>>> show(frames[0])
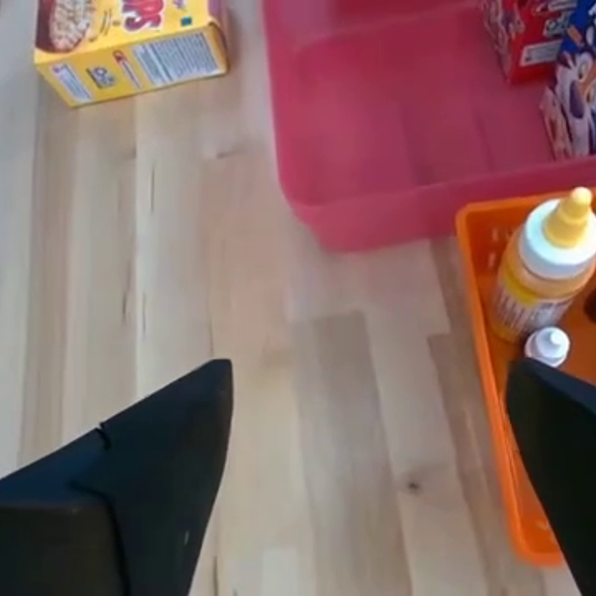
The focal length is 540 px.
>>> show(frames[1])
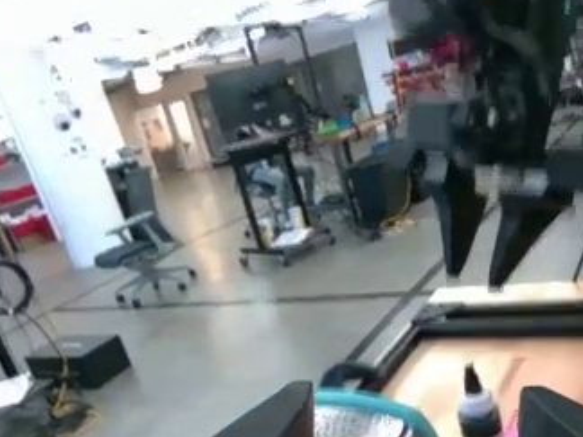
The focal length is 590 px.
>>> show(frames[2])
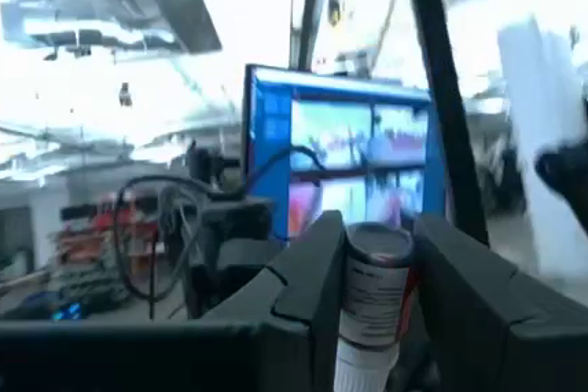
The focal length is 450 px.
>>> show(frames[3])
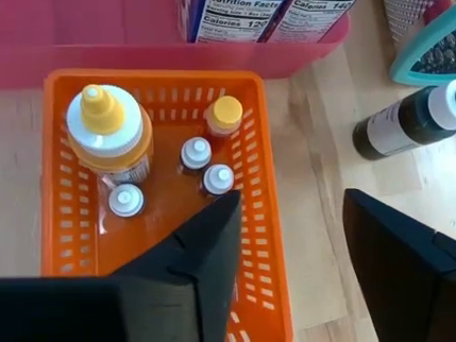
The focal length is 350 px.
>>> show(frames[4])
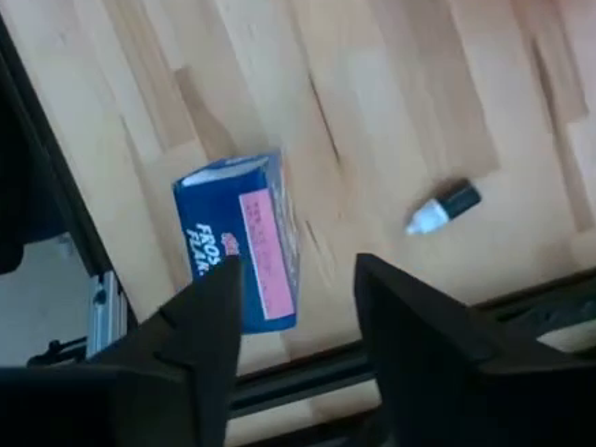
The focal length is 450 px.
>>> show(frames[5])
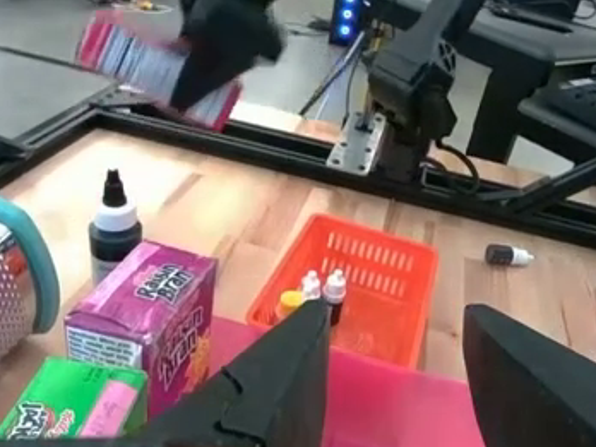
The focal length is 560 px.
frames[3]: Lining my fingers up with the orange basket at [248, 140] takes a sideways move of 2.2 cm to the left.
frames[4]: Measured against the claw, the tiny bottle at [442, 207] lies right.
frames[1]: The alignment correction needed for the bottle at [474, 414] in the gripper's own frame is 7.6 cm to the right and 18.6 cm down.
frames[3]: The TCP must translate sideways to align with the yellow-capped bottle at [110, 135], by 7.0 cm to the left.
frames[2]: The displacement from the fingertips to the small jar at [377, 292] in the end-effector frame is 0.2 cm to the left, 0.5 cm down and 1.7 cm back.
